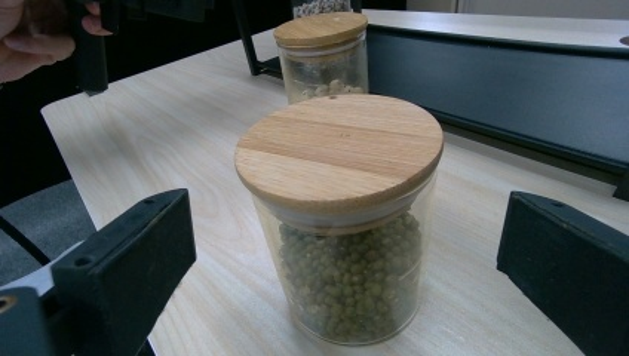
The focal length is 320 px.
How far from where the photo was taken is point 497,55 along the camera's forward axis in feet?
1.276

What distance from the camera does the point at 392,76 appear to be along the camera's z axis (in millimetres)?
388

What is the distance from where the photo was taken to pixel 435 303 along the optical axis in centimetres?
17.7

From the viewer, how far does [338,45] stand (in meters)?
0.248

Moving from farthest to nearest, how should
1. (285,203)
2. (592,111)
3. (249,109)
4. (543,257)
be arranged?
(249,109), (592,111), (285,203), (543,257)

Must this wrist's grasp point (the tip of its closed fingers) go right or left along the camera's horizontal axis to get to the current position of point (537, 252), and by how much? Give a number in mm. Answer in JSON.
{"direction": "right", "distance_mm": 46}

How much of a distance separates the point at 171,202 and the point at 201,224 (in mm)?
185

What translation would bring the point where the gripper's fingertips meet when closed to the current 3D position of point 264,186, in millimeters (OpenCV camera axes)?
(-27, -4, 6)

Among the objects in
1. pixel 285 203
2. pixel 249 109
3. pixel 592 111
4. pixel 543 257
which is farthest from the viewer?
pixel 249 109

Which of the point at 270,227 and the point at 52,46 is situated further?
the point at 52,46

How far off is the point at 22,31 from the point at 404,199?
1.196 feet

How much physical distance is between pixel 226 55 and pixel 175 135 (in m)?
0.298

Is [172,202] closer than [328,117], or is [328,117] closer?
[172,202]

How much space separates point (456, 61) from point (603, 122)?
0.175 m

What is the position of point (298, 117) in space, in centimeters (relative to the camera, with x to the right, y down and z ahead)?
(-0.7, -2.9, 15.7)

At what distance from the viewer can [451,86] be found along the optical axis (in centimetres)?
34.8

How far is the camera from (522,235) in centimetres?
8.3

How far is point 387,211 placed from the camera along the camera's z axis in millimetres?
115

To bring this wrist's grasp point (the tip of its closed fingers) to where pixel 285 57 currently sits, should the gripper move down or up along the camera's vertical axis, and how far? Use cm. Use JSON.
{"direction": "up", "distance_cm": 10.7}

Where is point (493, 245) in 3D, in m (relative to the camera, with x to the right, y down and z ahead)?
(0.112, 0.042, 0.201)

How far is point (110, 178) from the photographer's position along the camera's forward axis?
324 mm

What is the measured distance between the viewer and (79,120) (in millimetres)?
460

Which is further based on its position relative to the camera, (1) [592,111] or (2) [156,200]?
(1) [592,111]

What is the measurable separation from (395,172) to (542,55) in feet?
1.216

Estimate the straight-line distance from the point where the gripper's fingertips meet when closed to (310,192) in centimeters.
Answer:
1.0

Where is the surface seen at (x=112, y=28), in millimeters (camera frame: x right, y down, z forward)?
(-182, -134, 288)

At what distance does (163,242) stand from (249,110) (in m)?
0.347
